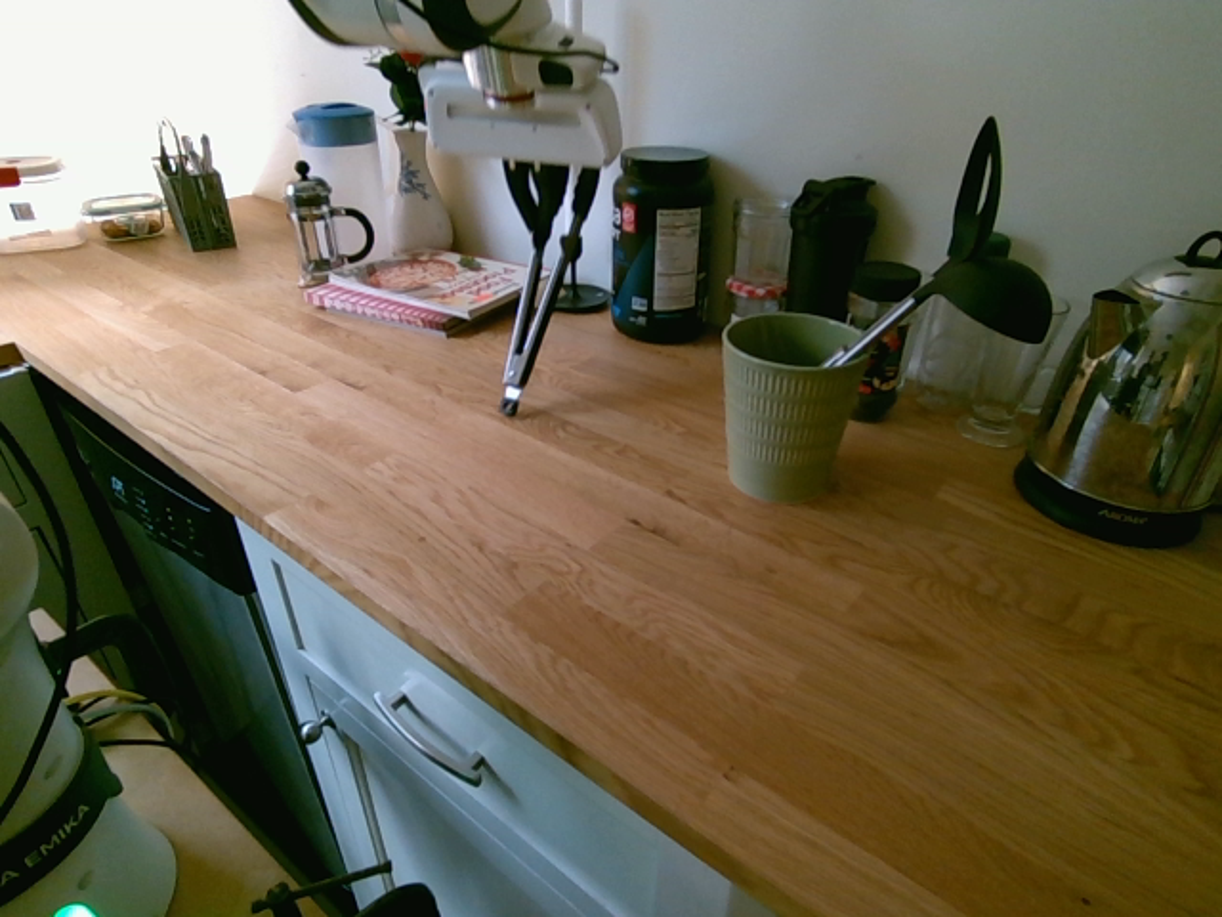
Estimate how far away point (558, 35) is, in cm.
65.7
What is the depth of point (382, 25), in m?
0.569
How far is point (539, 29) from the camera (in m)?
0.642
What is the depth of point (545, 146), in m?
0.720
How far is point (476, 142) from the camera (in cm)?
74.5
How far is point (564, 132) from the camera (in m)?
0.703
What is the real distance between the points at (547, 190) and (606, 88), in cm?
12.7
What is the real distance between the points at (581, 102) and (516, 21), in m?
0.083
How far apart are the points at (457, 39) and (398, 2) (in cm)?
4.6
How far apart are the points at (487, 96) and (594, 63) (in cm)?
11.0
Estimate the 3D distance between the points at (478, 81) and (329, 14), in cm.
13.3
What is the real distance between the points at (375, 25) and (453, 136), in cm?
17.8
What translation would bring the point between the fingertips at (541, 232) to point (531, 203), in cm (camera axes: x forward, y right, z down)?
-3.5, -0.7, -2.0
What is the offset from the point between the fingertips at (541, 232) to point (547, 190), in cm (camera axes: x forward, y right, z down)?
-5.1, 1.1, -2.8
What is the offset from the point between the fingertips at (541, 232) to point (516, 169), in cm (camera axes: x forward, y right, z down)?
-6.1, -2.0, -4.6
